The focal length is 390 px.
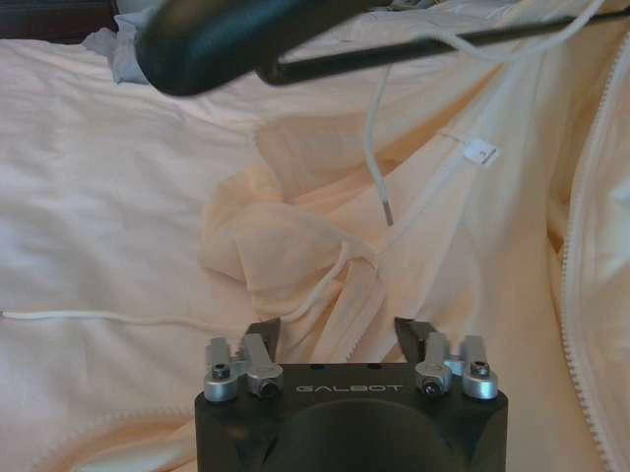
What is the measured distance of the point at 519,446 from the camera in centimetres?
19.7

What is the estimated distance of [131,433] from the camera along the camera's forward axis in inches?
7.71

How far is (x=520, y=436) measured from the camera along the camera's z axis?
0.662 feet

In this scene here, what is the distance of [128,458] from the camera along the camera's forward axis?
177 millimetres

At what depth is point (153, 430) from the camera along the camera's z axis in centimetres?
19.8

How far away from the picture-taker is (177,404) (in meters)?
0.206

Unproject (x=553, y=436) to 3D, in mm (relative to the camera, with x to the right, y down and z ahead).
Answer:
(124, 102, 201)

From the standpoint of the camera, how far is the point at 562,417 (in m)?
0.208

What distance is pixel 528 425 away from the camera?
206 mm

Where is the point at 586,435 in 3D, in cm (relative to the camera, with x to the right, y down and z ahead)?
(14.1, 10.1, 20.1)

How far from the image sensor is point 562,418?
207 mm
